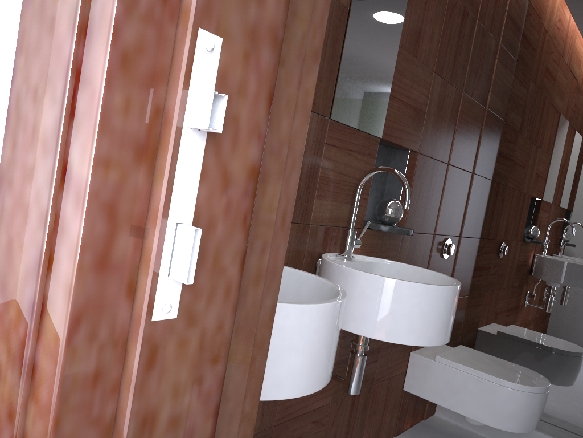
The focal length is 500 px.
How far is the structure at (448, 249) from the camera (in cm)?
237.6
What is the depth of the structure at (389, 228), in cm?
188.3
